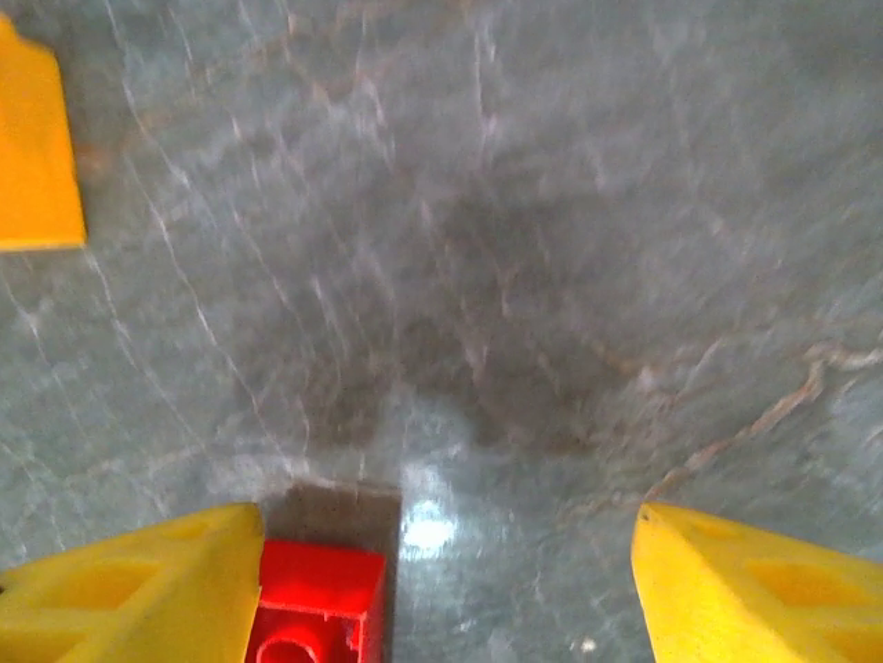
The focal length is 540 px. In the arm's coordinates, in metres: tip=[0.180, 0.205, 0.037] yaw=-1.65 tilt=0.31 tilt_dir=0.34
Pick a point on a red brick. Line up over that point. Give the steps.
Red brick: pixel (309, 607)
Where the gripper would land: (463, 469)
Gap right in the image ~ -0.028 m
Gap up in the image ~ -0.021 m
Image right, in the arm's axes = (cos(yaw), sin(yaw)) = (cos(-1.65), sin(-1.65)) = (-0.079, -0.997)
Image up, in the arm's axes = (-sin(yaw), cos(yaw)) = (0.997, -0.079)
Move = gap right * image right + gap up * image up = -0.028 * (-0.079, -0.997) + (-0.021) * (0.997, -0.079) = (-0.019, 0.030) m
Goal = tip + move = (0.180, 0.205) + (-0.019, 0.030) = (0.161, 0.235) m
Length of the move = sqrt((-0.019)**2 + 0.030**2) = 0.036 m
Lined up to begin with (within 0.02 m)? 0.036 >= 0.02, so no
